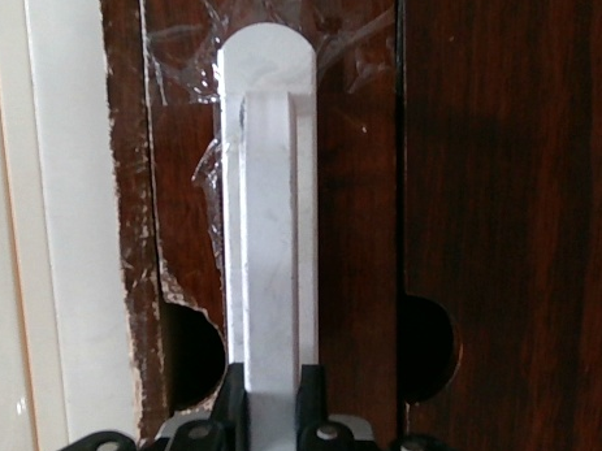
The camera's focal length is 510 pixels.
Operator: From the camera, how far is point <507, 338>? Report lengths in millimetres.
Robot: The camera is 180mm from point <507, 338>.
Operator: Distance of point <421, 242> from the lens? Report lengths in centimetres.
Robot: Depth: 17.2cm.
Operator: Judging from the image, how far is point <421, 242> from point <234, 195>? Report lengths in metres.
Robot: Roughly 0.066m in a straight line.
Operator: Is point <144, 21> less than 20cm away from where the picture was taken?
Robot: Yep.
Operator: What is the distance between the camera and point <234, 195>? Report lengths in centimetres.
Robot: About 15.2cm from the camera.
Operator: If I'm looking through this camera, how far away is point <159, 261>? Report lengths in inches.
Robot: Somewhere near 6.7in.
